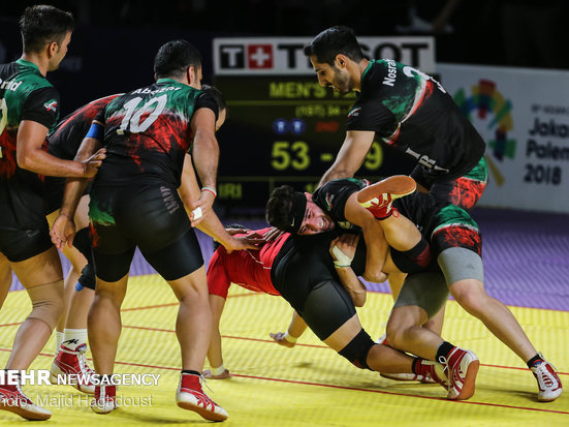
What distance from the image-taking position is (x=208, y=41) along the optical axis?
25.2 meters

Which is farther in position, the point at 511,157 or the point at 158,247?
the point at 511,157

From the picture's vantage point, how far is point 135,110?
9.74 meters

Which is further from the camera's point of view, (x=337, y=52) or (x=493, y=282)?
(x=493, y=282)

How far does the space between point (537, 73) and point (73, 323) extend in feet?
48.7

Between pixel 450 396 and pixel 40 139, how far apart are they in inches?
90.2

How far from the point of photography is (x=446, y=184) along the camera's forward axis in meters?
12.0

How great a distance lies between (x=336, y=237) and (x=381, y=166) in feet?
38.1

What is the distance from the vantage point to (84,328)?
1109cm

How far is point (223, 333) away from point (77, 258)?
2.19 meters

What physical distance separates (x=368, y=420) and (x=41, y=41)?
2215 millimetres

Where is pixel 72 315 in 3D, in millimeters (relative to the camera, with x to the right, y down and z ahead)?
(-1053, 508, 11126)

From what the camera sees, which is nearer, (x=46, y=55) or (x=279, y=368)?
(x=46, y=55)

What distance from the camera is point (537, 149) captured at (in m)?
25.2

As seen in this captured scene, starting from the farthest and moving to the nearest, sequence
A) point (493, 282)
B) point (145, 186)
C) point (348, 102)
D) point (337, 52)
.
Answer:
point (348, 102)
point (493, 282)
point (337, 52)
point (145, 186)

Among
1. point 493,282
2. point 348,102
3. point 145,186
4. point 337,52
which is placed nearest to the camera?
point 145,186

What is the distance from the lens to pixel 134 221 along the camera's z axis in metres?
9.48

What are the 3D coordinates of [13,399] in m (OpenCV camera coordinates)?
(-1.14, 0.78, 9.42)

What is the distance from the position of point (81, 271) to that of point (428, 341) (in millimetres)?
2239

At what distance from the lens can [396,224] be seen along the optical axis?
10546mm

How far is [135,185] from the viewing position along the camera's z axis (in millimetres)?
9548

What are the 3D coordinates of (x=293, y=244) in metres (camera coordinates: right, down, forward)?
(0.05, 0.15, 11.14)

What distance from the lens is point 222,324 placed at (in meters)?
14.4
